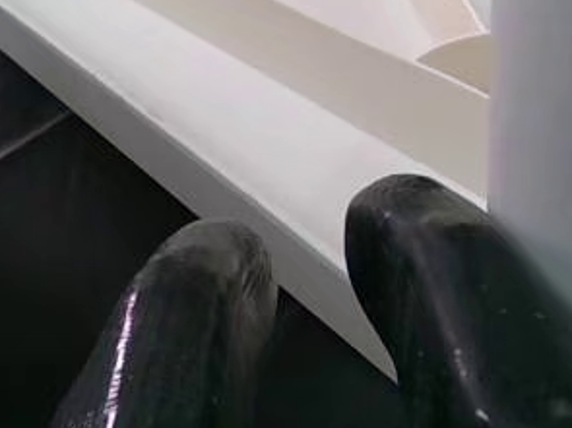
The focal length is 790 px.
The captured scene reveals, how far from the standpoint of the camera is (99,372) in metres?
0.068

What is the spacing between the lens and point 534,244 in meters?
0.080

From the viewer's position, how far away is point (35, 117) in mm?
249

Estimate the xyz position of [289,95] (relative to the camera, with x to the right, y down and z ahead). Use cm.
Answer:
(0.1, -3.0, 19.4)

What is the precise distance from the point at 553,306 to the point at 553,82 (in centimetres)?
2.0

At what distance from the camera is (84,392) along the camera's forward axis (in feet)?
0.220

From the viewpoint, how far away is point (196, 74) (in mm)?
210

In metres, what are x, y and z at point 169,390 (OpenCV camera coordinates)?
(-0.009, 0.014, 0.063)

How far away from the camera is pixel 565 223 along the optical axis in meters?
0.077

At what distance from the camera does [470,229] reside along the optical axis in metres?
0.078

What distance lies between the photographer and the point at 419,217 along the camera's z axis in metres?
0.081

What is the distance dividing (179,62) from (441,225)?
0.152 m

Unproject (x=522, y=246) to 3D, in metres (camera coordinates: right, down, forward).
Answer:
(0.024, 0.003, 0.080)

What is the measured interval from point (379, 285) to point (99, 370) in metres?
0.032

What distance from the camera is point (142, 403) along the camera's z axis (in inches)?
2.44
